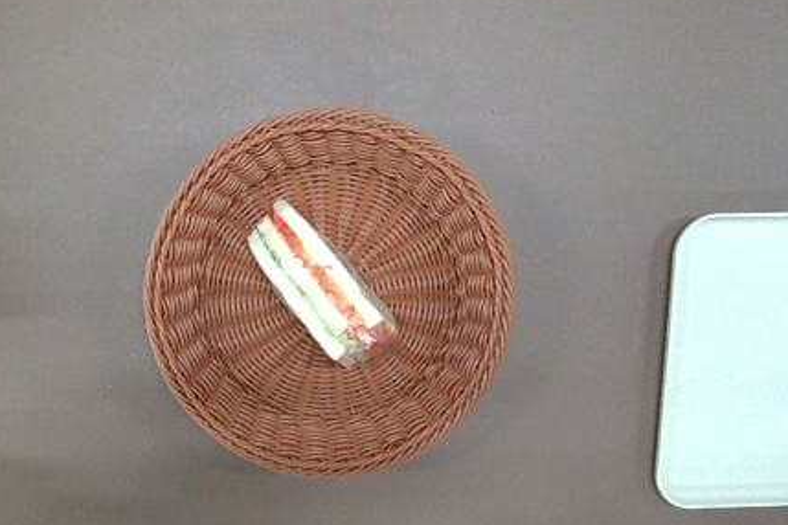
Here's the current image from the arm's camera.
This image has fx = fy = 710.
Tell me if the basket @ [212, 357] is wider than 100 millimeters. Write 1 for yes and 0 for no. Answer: 1
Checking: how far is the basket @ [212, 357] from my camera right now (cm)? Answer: 61.4 centimeters
